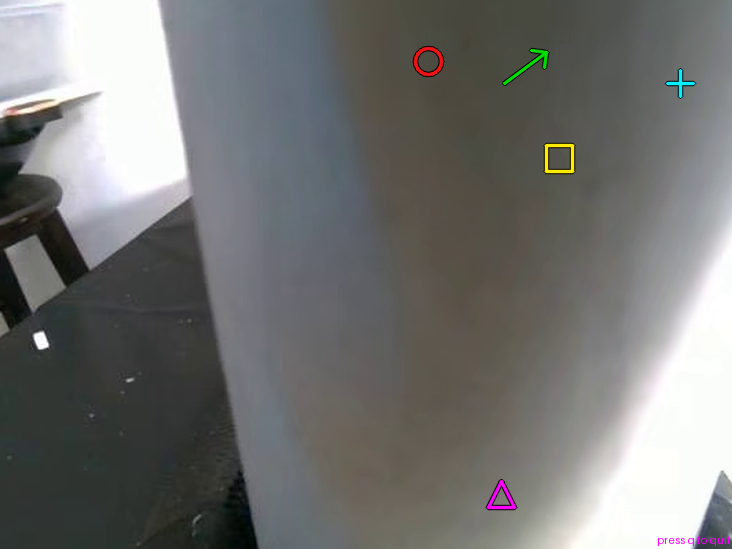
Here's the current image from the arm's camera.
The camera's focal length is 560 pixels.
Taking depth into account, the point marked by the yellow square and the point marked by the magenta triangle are 36 mm apart.
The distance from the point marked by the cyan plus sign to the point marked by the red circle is 21 mm.
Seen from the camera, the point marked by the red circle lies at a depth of 46 mm.
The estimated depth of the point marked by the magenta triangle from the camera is 60 mm.
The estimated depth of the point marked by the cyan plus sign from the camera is 45 mm.
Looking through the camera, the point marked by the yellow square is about 47 mm away.
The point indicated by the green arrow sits 44 mm from the camera.
